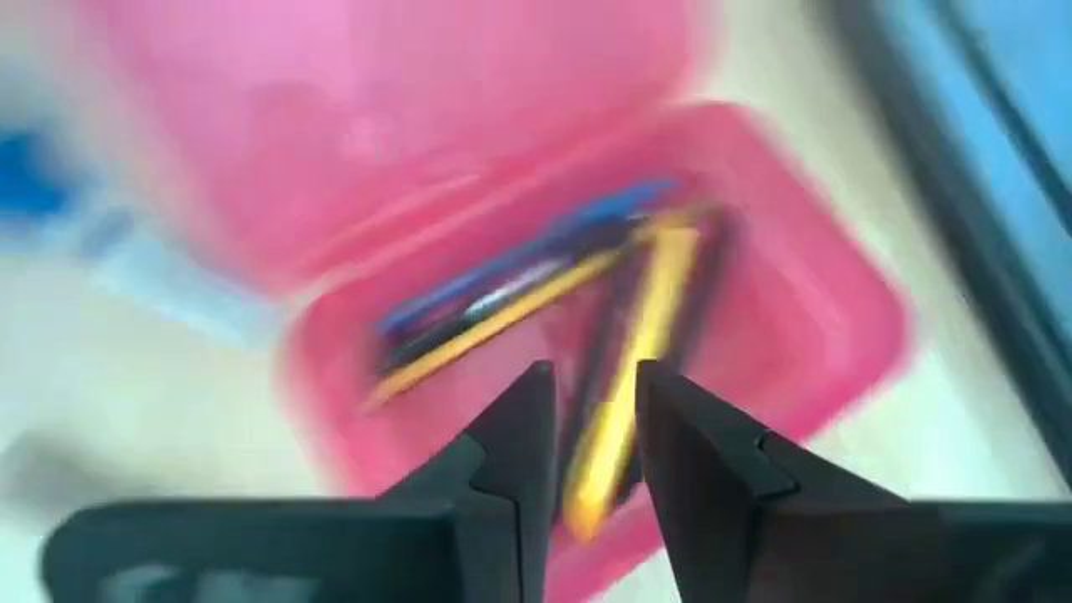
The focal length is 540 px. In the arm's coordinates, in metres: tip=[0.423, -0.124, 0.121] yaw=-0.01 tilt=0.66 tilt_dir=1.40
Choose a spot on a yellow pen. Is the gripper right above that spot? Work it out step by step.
Yellow pen: pixel (605, 449)
Where the gripper would land: (527, 423)
Error right in the picture ≈ 0.027 m
Error up in the picture ≈ -0.011 m
Picture right, in the arm's axes = (cos(yaw), sin(yaw)) = (cos(-0.01), sin(-0.01)) = (1.000, -0.010)
Picture up, in the arm's axes = (-sin(yaw), cos(yaw)) = (0.010, 1.000)
Move = error right × picture right + error up × picture up = 0.027 × (1.000, -0.010) + (-0.011) × (0.010, 1.000) = (0.027, -0.011) m
Goal = tip + move = (0.423, -0.124) + (0.027, -0.011) = (0.450, -0.135) m
Distance to move = √(0.027² + (-0.011)²) = 0.029 m
Lined up (within 0.02 m)? 0.029 ≥ 0.02, so no
